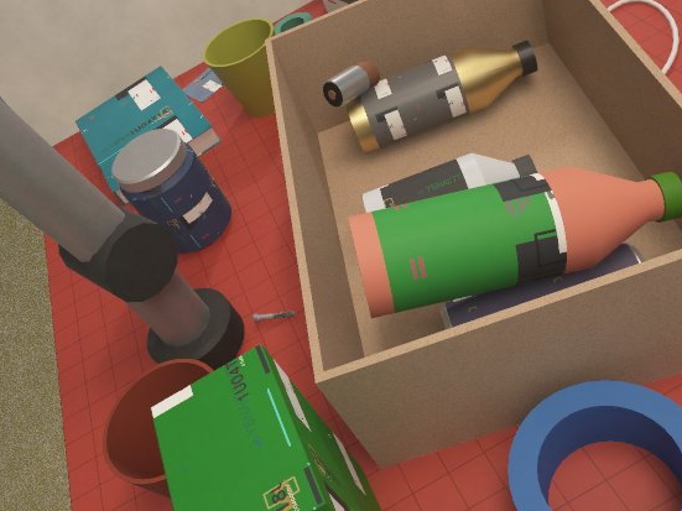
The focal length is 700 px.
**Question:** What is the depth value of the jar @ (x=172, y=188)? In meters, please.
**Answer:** Around 0.619m

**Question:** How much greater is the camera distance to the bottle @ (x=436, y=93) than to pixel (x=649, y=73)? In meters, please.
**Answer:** Around 0.172m

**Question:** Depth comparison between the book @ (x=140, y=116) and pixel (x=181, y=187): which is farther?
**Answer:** The book @ (x=140, y=116)

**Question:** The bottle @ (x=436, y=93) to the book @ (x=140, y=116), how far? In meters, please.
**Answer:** Around 0.388m

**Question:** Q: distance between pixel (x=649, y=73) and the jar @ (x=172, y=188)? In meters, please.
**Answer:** Around 0.392m

